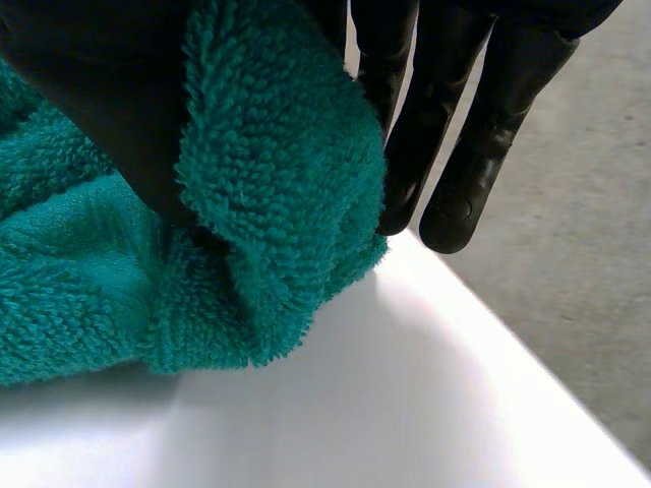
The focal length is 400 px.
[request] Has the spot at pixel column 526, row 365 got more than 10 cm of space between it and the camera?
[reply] yes
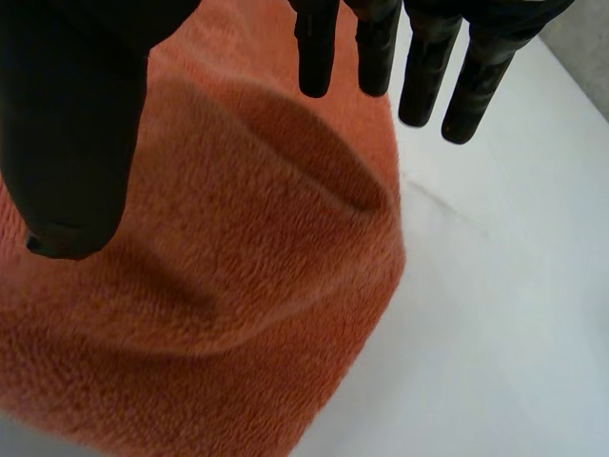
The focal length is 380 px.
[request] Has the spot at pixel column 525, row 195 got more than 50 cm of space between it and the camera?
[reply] no
